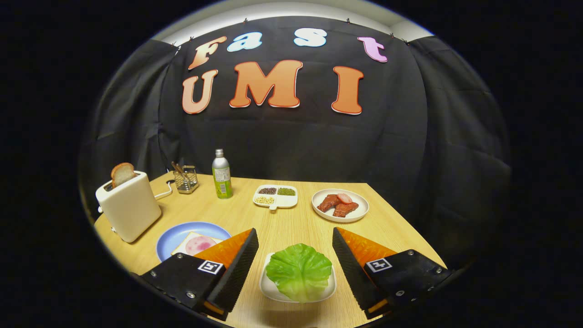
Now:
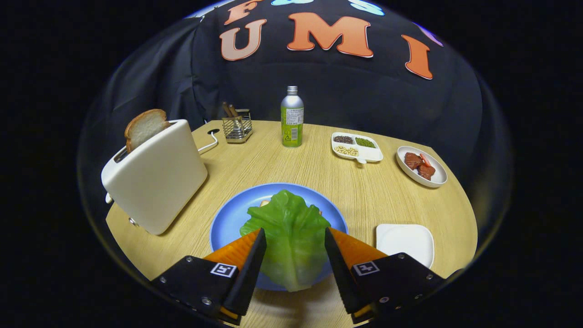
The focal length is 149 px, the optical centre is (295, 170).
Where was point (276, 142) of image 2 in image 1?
[213, 194]
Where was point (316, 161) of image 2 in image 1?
[237, 209]
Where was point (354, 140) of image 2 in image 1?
[277, 190]
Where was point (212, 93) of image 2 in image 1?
[174, 143]
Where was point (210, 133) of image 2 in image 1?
[168, 182]
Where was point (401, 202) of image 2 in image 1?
[304, 238]
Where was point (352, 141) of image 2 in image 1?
[275, 191]
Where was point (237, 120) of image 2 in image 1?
[184, 175]
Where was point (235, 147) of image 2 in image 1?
[183, 197]
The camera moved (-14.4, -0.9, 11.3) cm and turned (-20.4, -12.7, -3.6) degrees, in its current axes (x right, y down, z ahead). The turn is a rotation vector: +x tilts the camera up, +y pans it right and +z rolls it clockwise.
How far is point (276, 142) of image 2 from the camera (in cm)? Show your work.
Same point in image 1: (213, 194)
Lens distortion: too large to triangulate
Depth ≈ 48.1 cm
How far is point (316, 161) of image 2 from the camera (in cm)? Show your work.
Same point in image 1: (237, 209)
Lens distortion: too large to triangulate
Depth ≈ 39.4 cm
